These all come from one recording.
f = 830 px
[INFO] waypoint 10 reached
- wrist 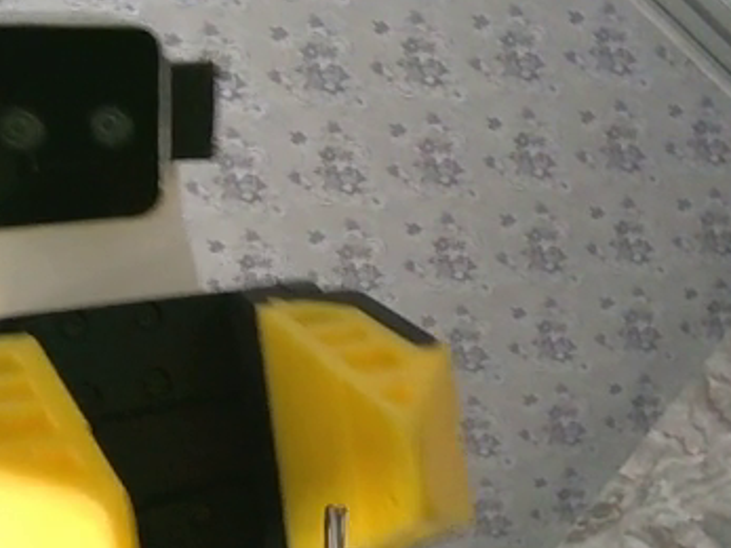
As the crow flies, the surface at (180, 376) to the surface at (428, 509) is 7.7 centimeters.
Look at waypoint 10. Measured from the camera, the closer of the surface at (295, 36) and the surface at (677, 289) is the surface at (295, 36).
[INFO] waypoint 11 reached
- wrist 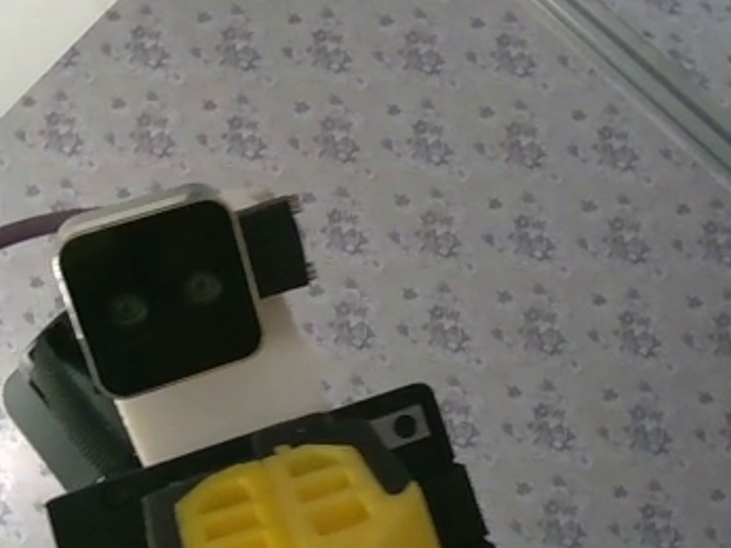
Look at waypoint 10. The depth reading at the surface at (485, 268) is 75.7 centimeters.
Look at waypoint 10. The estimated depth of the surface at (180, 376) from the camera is 17.8 centimeters.
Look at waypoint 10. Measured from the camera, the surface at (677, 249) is 79.3 centimeters away.
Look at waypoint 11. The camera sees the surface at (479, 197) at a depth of 77.9 centimeters.
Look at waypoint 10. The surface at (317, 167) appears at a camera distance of 71.0 centimeters.
